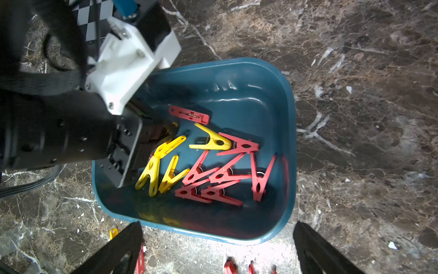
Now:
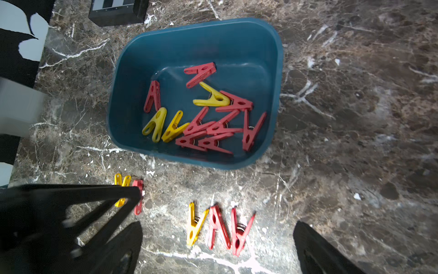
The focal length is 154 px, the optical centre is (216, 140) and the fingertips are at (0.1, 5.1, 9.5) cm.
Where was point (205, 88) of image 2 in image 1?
[201, 129]
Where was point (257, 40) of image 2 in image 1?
[259, 78]
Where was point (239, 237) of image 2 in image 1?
out of view
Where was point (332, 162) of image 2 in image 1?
[357, 206]
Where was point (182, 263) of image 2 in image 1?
out of view
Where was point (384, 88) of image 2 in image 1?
[408, 117]
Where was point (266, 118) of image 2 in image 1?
[276, 161]
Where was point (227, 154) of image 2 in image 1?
[236, 206]
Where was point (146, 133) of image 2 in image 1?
[140, 186]
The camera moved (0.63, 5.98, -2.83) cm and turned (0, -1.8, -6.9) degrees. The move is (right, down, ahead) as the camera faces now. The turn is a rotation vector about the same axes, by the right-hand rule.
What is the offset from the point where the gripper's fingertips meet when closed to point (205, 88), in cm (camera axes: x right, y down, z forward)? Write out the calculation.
Same point in image 1: (201, 129)
Lens distortion: small, but non-square pixels can throw off triangulation
Estimated depth ≈ 25.3 cm
Right of the camera ≈ -1.9 cm
Down from the camera ≈ -7.9 cm
From the fingertips = (right, down, depth) - fingertips = (-1.9, -7.9, 25.3) - (0.1, 5.1, 9.5) = (-2.0, -13.0, 15.8) cm
Between the fingers? no
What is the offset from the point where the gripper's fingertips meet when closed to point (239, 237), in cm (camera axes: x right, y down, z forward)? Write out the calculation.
Same point in image 1: out of view, so can't triangulate
Estimated depth ≈ 20.5 cm
Right of the camera ≈ 3.0 cm
Down from the camera ≈ 12.0 cm
From the fingertips = (right, down, depth) - fingertips = (3.0, 12.0, 20.5) - (0.1, 5.1, 9.5) = (2.9, 6.9, 11.0) cm
Between the fingers? no
